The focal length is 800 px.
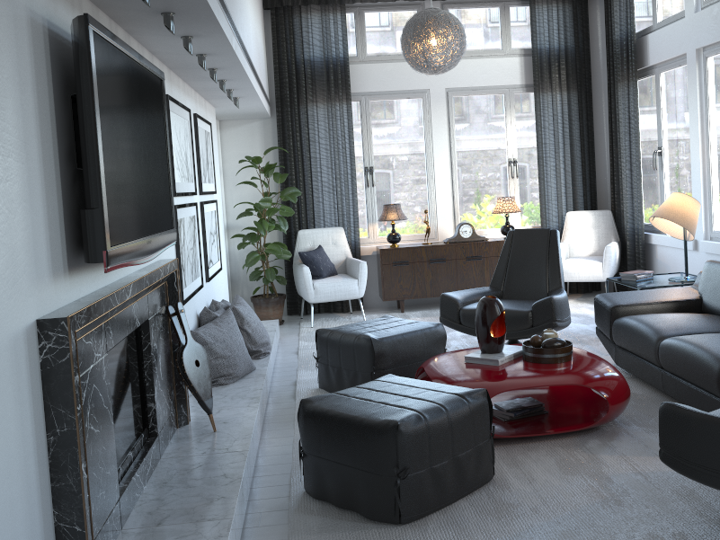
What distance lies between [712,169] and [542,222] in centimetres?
199

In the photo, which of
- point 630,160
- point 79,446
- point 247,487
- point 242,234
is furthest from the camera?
point 242,234

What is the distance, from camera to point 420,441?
286cm

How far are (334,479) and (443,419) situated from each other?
47 centimetres

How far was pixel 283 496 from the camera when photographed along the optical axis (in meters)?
3.21

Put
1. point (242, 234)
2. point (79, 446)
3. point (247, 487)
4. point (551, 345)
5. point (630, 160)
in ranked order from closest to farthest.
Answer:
point (79, 446)
point (247, 487)
point (551, 345)
point (630, 160)
point (242, 234)

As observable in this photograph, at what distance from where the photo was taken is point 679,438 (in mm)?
2483

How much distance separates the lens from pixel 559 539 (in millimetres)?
2638

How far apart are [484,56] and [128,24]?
5.08 metres

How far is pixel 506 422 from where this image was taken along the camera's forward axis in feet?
12.7

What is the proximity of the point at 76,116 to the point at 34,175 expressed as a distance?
461mm

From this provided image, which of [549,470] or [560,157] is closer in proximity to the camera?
[549,470]

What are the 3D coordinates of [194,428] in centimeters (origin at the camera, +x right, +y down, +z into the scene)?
(-75, 71, 368)

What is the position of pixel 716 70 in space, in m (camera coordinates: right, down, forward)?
(2.66, -1.49, 5.76)

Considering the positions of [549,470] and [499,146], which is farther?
[499,146]

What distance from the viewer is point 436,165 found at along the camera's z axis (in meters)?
7.69

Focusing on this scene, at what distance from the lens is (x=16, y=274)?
193cm

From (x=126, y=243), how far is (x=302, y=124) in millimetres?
5126

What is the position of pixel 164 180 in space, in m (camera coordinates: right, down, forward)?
(-0.79, -0.37, 3.27)

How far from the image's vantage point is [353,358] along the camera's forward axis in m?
4.45

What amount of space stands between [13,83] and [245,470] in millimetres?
1746

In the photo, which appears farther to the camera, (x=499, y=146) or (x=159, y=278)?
(x=499, y=146)

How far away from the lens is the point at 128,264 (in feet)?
8.40
